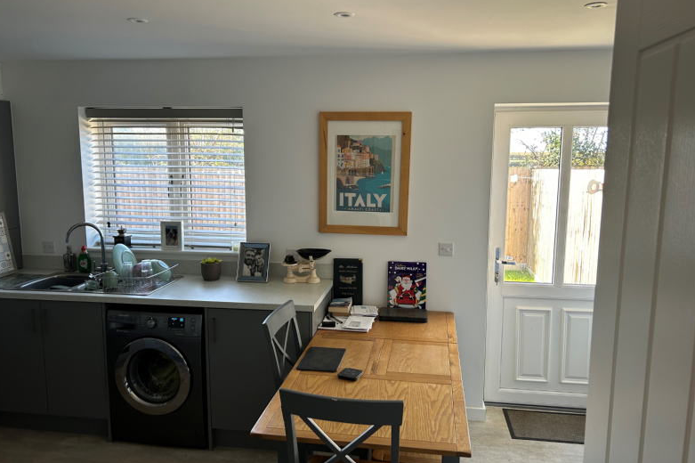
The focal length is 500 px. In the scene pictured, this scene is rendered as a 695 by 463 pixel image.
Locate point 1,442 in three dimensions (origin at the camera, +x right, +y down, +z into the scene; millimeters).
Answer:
(-2123, 1291, 3024)

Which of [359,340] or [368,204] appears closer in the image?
[359,340]

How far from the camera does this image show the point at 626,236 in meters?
0.84

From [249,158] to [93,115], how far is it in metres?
1.21

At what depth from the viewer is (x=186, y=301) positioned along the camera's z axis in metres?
2.82

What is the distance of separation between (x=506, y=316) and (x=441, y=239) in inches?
29.7

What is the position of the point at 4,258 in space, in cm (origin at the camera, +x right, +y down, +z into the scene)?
(-241, 19, 347)

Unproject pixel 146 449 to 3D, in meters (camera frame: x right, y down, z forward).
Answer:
(-1.20, 1.30, 2.96)

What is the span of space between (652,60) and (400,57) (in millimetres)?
2524

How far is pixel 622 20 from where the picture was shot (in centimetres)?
91

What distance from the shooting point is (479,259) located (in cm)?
324

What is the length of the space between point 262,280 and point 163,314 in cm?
68

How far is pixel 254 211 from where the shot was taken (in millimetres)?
3426

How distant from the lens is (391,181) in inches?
128

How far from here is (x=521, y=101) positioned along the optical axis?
3.10 metres

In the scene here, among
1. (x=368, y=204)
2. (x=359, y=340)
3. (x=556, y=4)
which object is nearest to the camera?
(x=556, y=4)

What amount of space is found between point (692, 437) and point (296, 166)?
2.89 metres

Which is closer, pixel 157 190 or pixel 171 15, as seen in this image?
pixel 171 15

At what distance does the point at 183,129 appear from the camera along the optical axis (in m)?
3.53

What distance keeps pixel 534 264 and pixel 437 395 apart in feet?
5.46

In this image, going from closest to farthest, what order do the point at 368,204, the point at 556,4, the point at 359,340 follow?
the point at 556,4
the point at 359,340
the point at 368,204

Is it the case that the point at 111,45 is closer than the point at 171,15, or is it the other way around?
the point at 171,15

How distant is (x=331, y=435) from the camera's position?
175cm
